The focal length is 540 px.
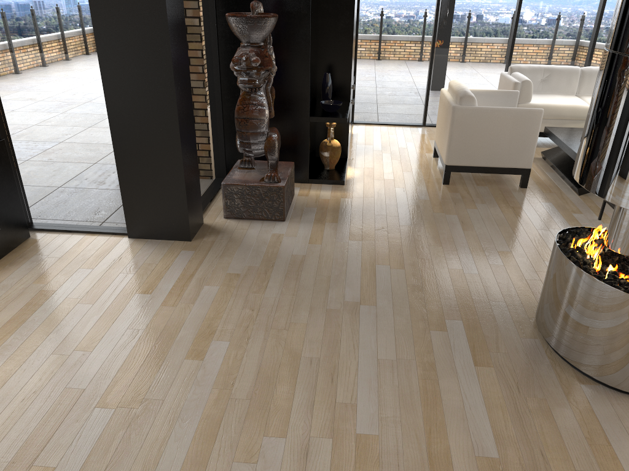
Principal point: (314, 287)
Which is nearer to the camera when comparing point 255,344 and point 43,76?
point 255,344

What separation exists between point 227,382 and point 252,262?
4.26 ft

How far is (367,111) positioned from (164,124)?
4.37m

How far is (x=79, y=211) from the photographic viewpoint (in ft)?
13.6

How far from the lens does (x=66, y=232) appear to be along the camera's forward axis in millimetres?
4187

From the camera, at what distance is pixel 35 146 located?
12.9 ft

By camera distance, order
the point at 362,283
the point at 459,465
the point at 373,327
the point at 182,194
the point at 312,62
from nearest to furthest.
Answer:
the point at 459,465 → the point at 373,327 → the point at 362,283 → the point at 182,194 → the point at 312,62

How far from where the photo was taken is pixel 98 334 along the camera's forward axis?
3.01 metres

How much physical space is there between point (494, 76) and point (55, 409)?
22.0 ft

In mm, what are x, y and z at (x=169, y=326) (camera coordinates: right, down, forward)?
(-824, 224, 3089)

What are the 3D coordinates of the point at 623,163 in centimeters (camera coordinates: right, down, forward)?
(132, -53, 232)

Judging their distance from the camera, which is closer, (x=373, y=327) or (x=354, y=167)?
(x=373, y=327)

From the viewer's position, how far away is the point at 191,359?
9.29ft

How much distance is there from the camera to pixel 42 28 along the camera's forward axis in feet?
11.6

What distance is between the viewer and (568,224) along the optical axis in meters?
4.49

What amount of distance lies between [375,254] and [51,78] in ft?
8.30

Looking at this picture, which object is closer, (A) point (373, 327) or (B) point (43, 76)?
(A) point (373, 327)

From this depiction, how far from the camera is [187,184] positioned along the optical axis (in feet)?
12.8

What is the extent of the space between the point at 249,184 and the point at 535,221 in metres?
2.40

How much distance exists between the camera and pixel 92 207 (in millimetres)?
4130

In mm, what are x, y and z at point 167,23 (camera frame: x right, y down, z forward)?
(-905, -1632, 3349)

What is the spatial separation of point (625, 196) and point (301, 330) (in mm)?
1716

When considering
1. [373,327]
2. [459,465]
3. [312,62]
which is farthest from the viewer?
[312,62]
